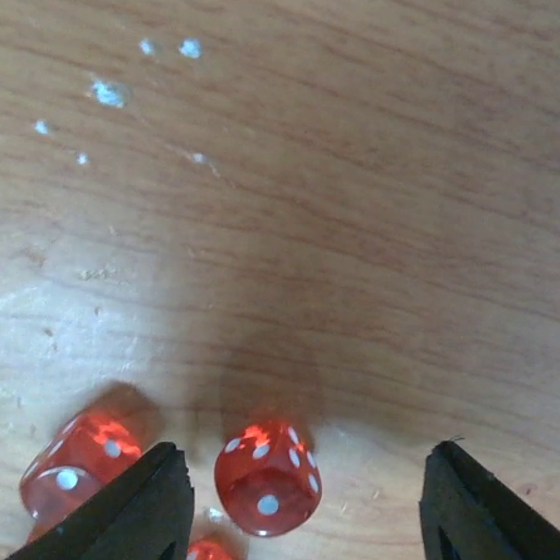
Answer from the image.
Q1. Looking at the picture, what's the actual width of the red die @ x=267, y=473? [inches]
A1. 0.8 inches

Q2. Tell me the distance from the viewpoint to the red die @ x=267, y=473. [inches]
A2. 3.5 inches

